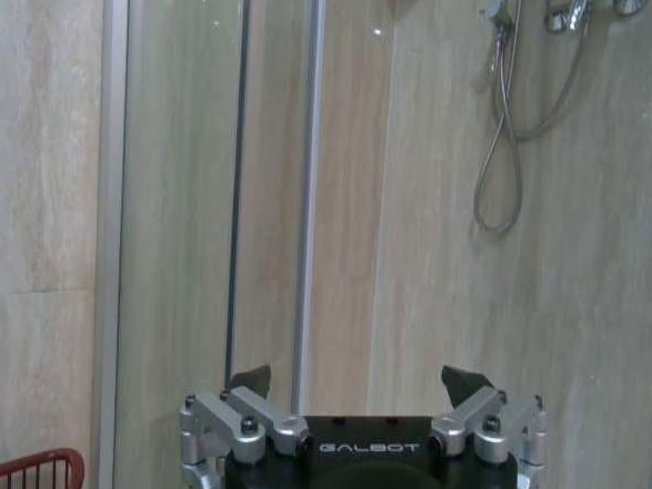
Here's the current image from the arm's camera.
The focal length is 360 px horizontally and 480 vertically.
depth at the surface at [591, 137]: 33 in
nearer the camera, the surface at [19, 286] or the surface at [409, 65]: the surface at [19, 286]
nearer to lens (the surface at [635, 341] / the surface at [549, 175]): the surface at [635, 341]
